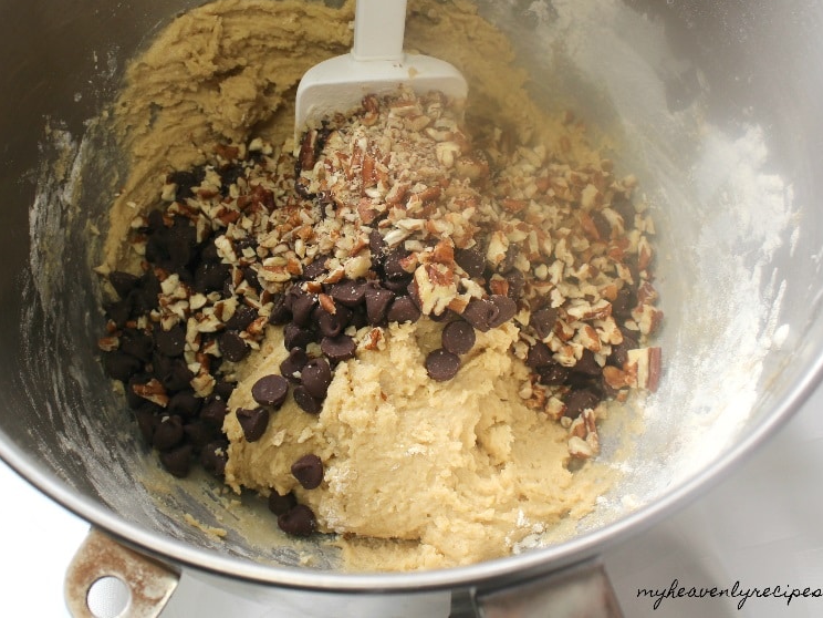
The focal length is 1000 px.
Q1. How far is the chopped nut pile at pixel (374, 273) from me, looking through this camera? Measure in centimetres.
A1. ~28 cm

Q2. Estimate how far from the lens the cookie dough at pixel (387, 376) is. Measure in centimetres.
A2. ~28 cm

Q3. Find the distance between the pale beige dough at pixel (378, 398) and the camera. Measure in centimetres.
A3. ~27 cm

